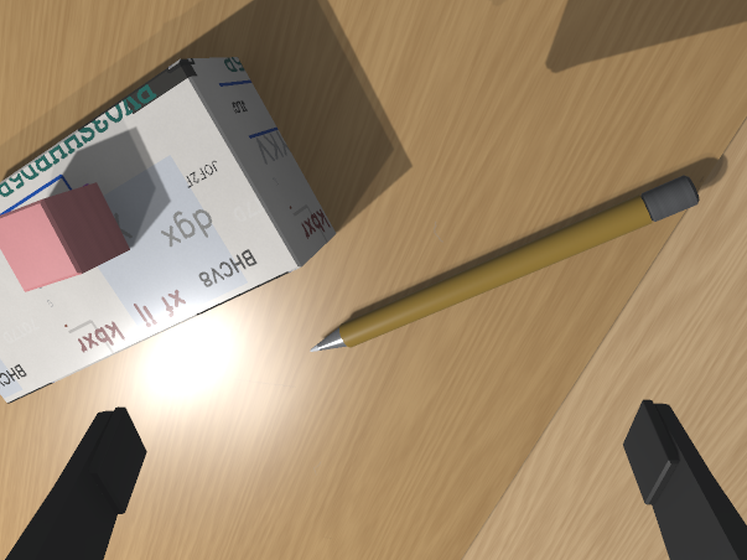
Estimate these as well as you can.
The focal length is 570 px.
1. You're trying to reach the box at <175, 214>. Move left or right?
Left.
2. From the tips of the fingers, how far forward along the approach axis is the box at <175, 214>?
Roughly 3.1 in.
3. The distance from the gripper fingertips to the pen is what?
Roughly 3.4 in.
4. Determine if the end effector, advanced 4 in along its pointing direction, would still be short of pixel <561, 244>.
No.
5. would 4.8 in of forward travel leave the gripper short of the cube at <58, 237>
No.
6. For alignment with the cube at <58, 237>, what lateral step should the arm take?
Left: 3.8 in.
